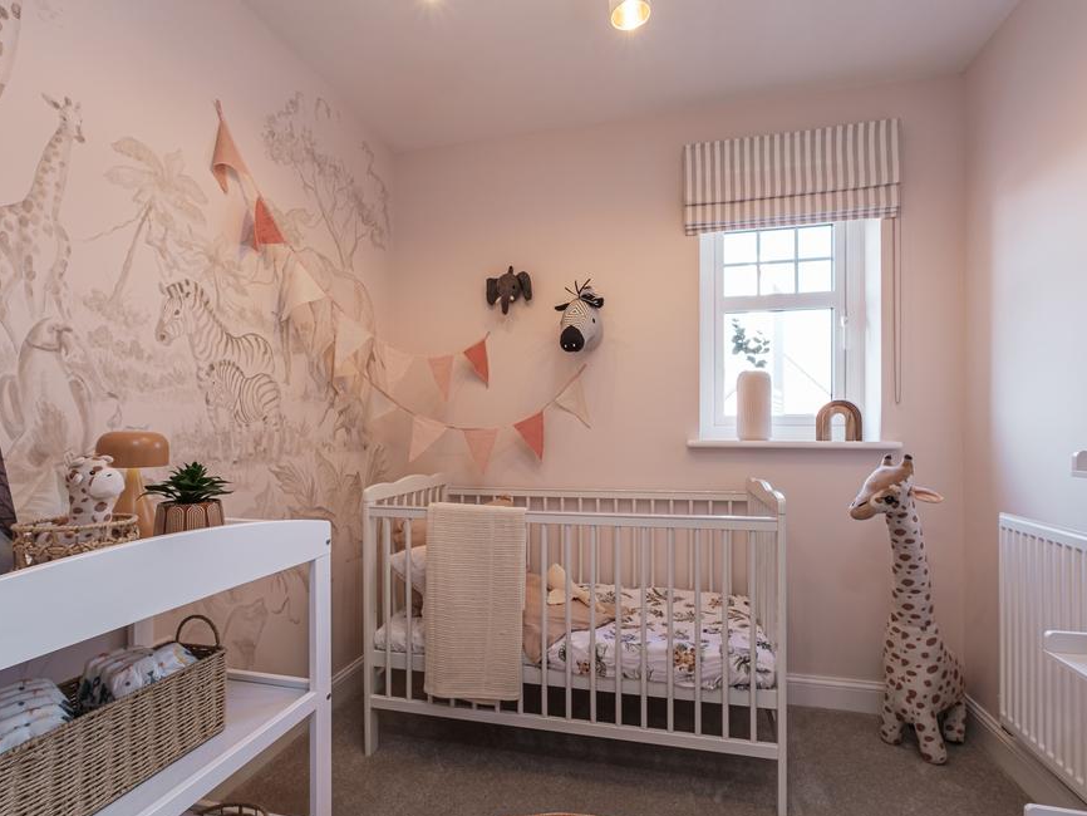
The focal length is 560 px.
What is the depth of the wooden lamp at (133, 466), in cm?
105.3
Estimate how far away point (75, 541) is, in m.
0.862
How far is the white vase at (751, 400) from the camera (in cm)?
229.3
